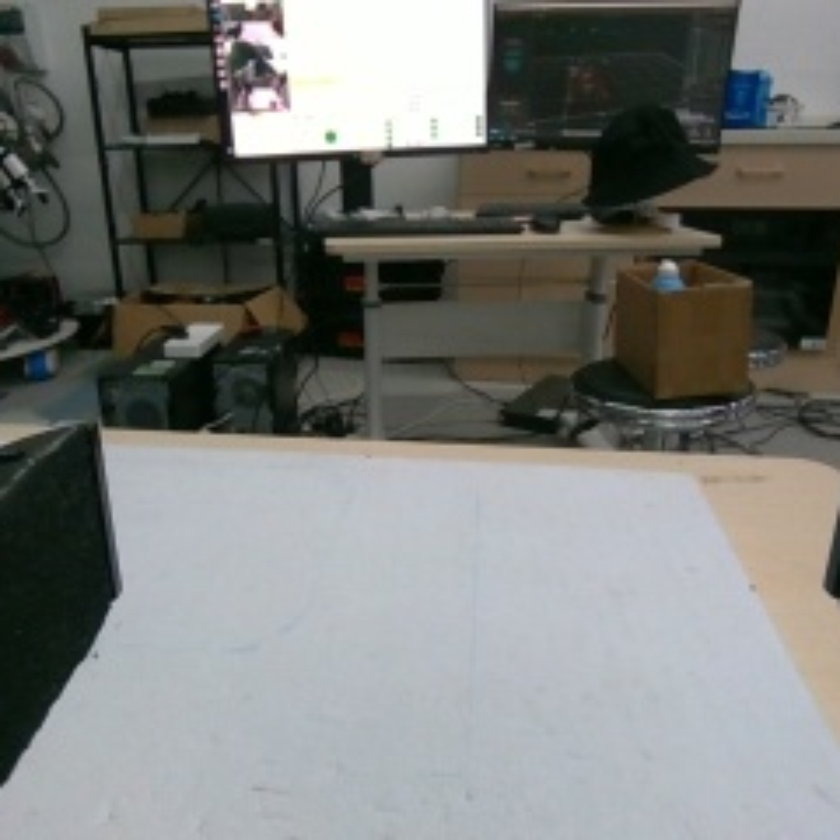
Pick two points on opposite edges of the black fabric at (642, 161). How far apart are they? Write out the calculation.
True size ≈ 17.4 cm
Opposite edges: (627, 114), (653, 193)
Size in pixels = √((653 - 627)² + (193 - 114)²) = 83 px
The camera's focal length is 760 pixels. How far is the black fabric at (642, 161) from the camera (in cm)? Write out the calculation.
Depth = focal length × true size / size in pixels = 760 × 17.4 / 83 = 159.3 cm
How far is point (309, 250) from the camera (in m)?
2.98
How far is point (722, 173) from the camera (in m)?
2.43
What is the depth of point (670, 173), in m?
1.50
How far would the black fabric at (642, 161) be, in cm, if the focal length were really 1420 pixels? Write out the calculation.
Depth = focal length × true size / size in pixels = 1420 × 17.4 / 83 = 297.7 cm
